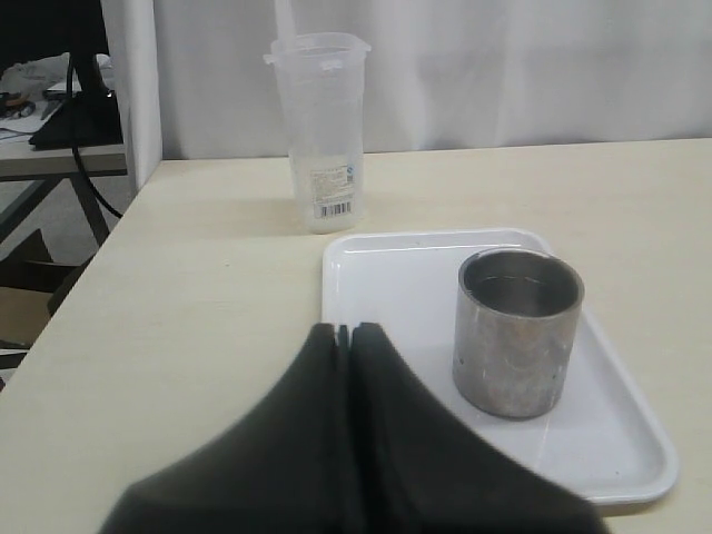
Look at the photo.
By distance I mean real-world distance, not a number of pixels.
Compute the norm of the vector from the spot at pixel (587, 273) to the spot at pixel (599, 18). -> 12.7 in
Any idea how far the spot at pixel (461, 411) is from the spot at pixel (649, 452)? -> 4.1 in
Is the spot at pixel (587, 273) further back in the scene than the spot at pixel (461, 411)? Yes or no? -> Yes
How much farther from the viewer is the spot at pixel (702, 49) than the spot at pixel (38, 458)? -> 12.0 in
